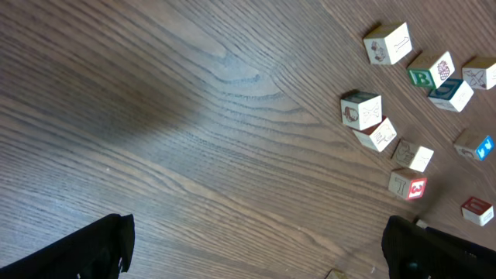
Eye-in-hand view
The axial distance from the jaws to the pale cube seen at <388, 41> is 20 centimeters.
For alignment with the pale cube seen at <388, 41>, the direction of travel is right.
